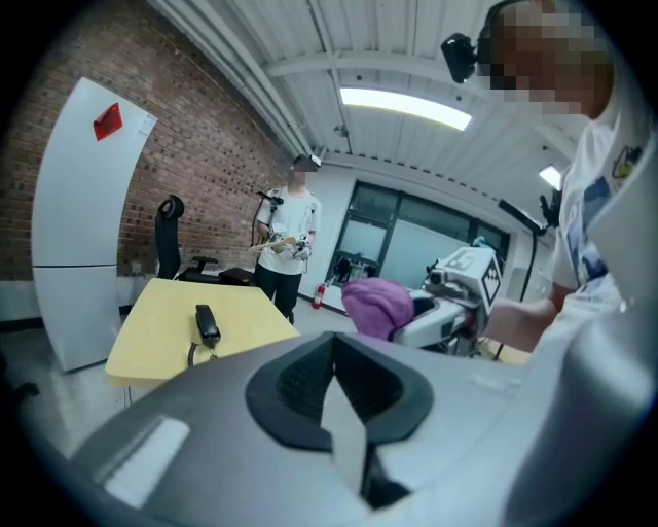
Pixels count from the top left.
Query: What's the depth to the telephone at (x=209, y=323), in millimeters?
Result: 352 mm.
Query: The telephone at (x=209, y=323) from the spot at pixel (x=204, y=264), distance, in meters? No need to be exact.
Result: 1.22 m.
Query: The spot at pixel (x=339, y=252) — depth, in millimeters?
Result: 2922 mm.
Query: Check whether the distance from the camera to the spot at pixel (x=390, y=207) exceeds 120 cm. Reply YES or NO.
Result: YES.
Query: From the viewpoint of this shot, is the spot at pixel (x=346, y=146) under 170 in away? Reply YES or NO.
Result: YES.
